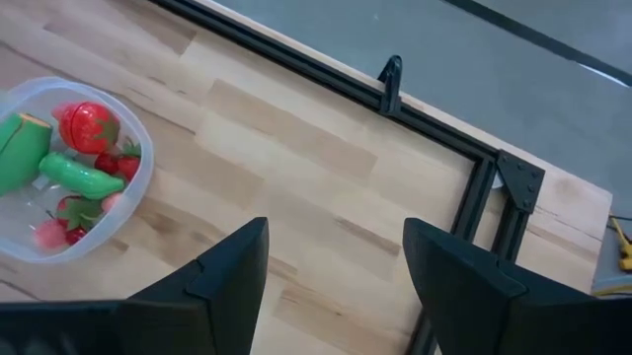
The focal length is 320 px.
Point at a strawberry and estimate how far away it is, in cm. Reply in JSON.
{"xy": [80, 211], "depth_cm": 32.7}
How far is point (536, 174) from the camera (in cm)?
38.1
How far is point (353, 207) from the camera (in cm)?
37.9
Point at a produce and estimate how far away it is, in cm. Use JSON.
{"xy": [25, 131], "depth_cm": 31.5}
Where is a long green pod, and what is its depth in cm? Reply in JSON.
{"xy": [82, 178], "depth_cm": 31.6}
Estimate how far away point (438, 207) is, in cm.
38.8
